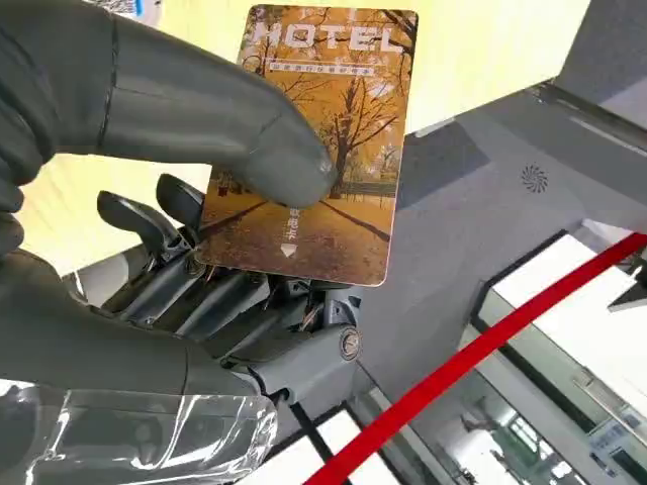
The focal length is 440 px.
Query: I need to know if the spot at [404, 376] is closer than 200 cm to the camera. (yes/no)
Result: No.
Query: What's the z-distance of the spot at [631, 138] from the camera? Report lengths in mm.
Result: 1645
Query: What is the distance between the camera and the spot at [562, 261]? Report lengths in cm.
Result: 351.0
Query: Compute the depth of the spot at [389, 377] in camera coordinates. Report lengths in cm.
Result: 342.5
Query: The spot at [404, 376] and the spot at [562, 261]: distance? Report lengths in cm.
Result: 158.2
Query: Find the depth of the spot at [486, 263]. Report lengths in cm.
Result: 313.4
